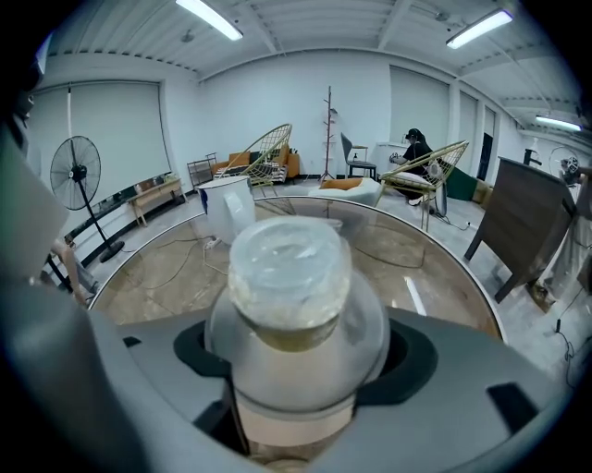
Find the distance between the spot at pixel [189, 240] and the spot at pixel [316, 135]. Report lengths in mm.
about 2909 mm
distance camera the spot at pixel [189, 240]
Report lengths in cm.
about 31.1 cm
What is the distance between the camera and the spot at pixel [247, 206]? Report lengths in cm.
about 18.5 cm
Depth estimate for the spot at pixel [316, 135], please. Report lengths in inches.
about 92.2 in
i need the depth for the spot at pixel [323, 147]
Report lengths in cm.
about 232.2 cm
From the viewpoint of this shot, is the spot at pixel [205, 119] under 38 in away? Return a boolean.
false
